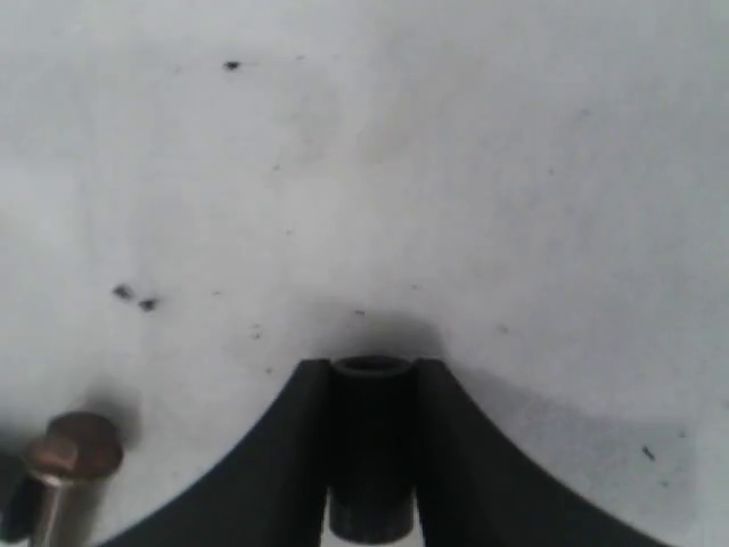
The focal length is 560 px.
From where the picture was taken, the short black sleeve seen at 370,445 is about 4 inches away.
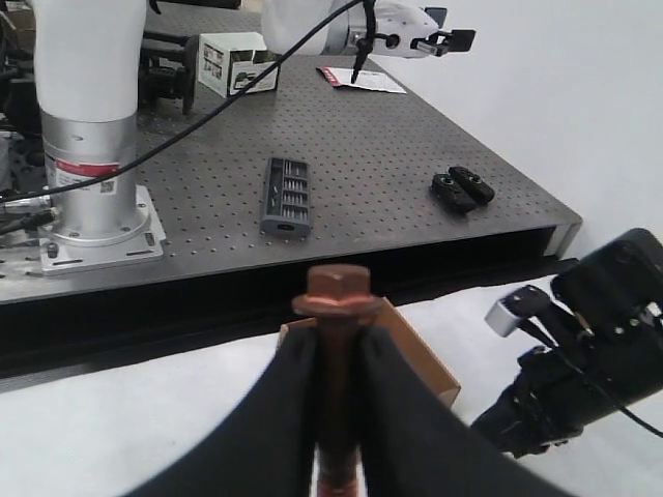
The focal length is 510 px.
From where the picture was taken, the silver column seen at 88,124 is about 20 inches away.
